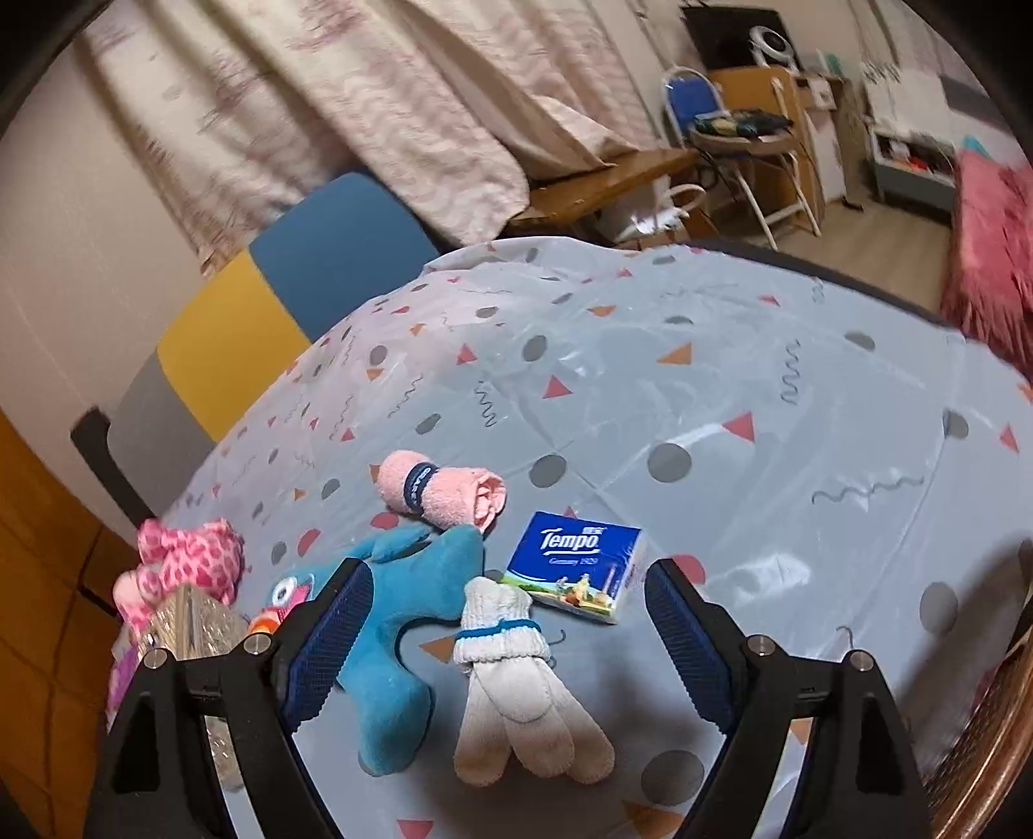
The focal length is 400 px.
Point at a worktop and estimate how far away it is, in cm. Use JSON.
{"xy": [644, 387], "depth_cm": 30.7}
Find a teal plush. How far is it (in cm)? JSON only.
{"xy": [412, 608], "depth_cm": 23.5}
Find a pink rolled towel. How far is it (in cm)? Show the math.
Position in the image: (445, 494)
Endpoints: (430, 524), (443, 467)
Apparent size = √((443 − 430)² + (524 − 467)²) = 58 px
Real size ≈ 4.4 cm
Distance from the camera = focal length × real size / apparent size = 400 × 4.4 / 58 = 30.3 cm
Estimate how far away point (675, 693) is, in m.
0.157
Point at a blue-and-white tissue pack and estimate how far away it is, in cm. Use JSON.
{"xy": [578, 565], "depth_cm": 20.8}
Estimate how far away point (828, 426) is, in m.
0.202
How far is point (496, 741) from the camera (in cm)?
16.0
